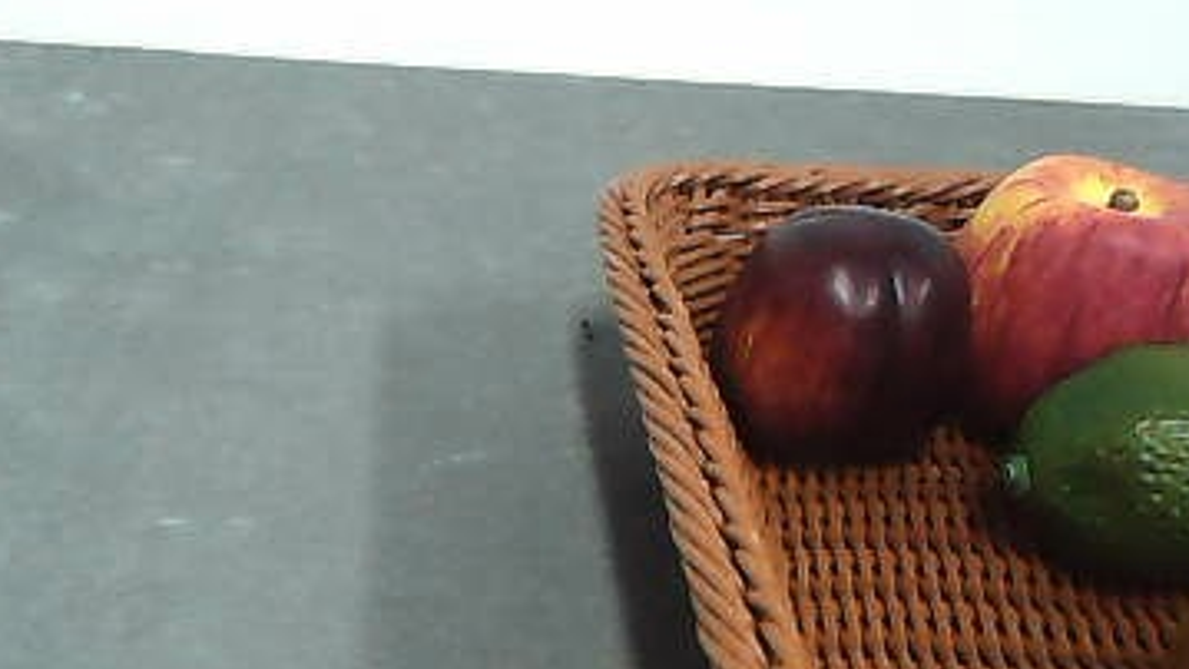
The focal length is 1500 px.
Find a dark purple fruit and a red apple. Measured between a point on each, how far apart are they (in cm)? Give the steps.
Dark purple fruit: pixel (839, 349), depth ≈ 36.1 cm
Red apple: pixel (1091, 253), depth ≈ 36.3 cm
Offset across the image ≈ 6.5 cm
Depth offset = 36.3 - 36.1 = 0.2 cm
Straight-line distance = sqrt(offset across the image^2 + depth offset^2) = sqrt(6.5^2 + 0.2^2) = 6.5 cm
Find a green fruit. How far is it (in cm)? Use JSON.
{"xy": [1170, 465], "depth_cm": 32.3}
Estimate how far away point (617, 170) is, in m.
0.602
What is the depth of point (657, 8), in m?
0.693
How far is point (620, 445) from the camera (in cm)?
41.3
